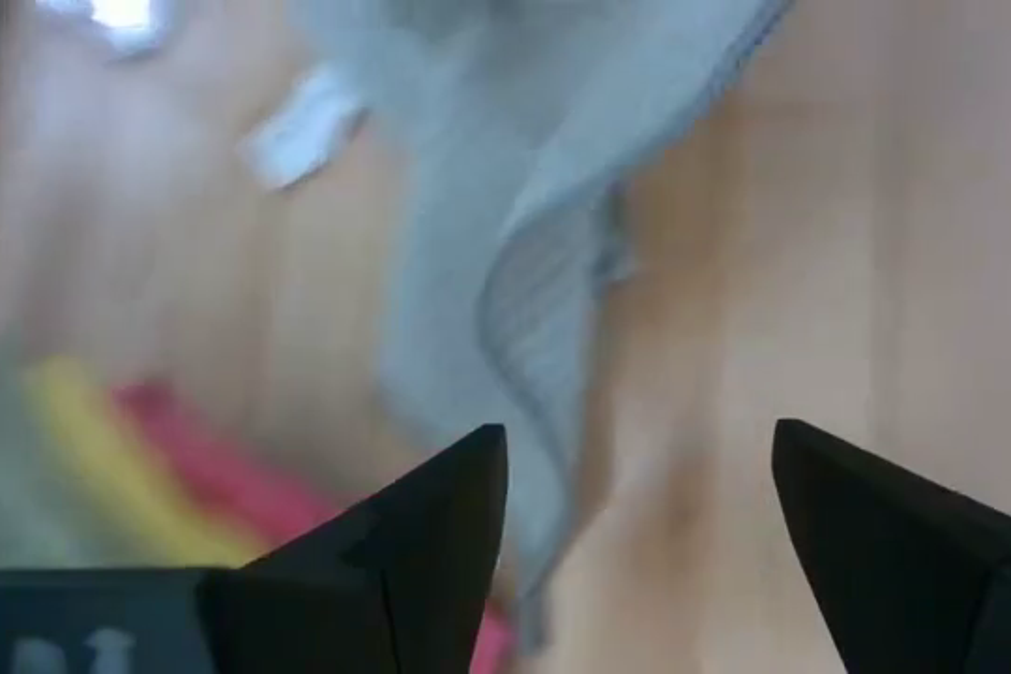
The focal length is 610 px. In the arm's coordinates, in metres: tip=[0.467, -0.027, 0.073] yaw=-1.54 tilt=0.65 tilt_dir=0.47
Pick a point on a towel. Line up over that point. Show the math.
Towel: at (530, 94)
Where the gripper would land: (694, 463)
Offset right in the image ≈ -0.047 m
Offset up in the image ≈ 0.125 m
Image right, in the arm's axes = (cos(yaw), sin(yaw)) = (cos(-1.54), sin(-1.54)) = (0.031, -1.000)
Image up, in the arm's axes = (-sin(yaw), cos(yaw)) = (1.000, 0.031)
Move = offset right × image right + offset up × image up = -0.047 × (0.031, -1.000) + 0.125 × (1.000, 0.031) = (0.124, 0.051) m
New position = tip + move = (0.467, -0.027) + (0.124, 0.051) = (0.591, 0.024) m
Distance to move = √(0.124² + 0.051²) = 0.134 m
Lined up before the move (within 0.02 m)? 0.134 ≥ 0.02, so no
